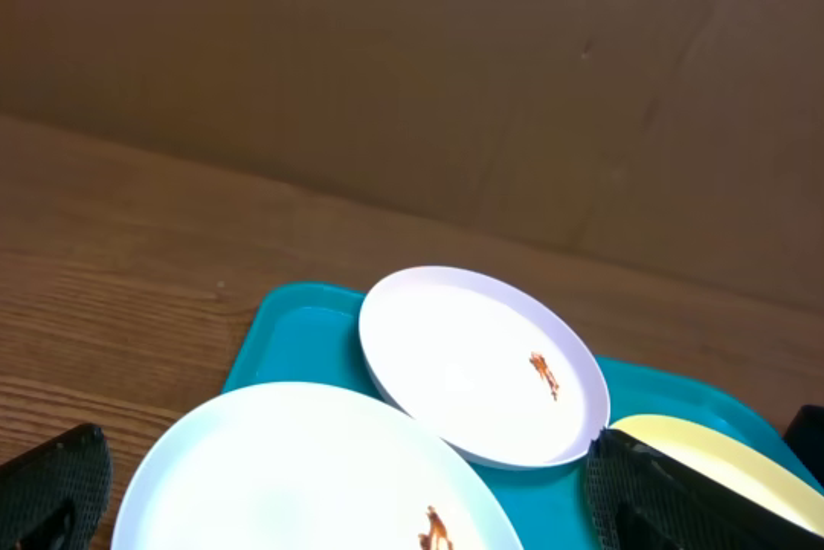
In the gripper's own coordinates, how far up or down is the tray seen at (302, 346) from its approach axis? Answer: Down by 0.128 meters
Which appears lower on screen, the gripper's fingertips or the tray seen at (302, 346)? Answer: The gripper's fingertips
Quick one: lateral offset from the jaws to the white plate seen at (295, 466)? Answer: Left by 0.029 meters
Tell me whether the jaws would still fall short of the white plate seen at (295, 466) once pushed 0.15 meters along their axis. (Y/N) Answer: N
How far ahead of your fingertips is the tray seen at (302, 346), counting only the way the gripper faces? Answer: Approx. 0.225 meters
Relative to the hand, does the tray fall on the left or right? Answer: Left
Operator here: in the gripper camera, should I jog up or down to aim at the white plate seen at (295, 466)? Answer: Down
